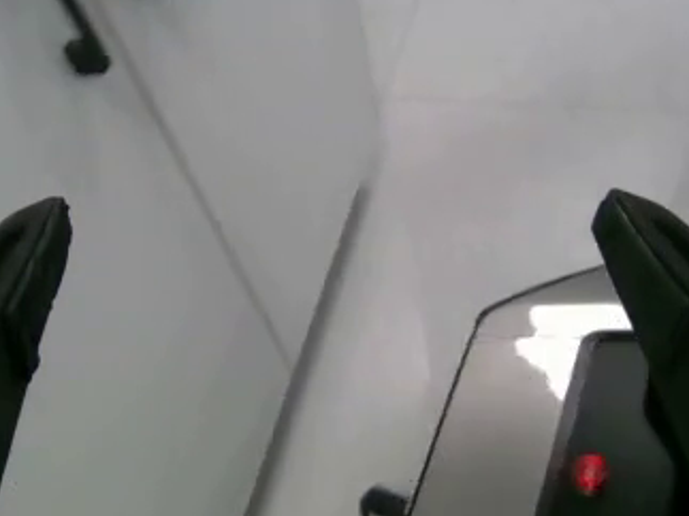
Is the spot at pixel <387, 188> in front of the spot at pixel <466, 504>, as seen from the camera?
No.
Is the spot at pixel <353, 378> in front of the spot at pixel <5, 195>, as seen from the camera?
No.
Is the spot at pixel <449, 67> in front of the spot at pixel <553, 429>, as seen from the camera?
No.
How far back from the lens is the spot at pixel <557, 186>?
1019 mm.
What's the spatial distance between the spot at pixel <553, 429> and the spot at pixel <387, 188>?
Roughly 505 mm.
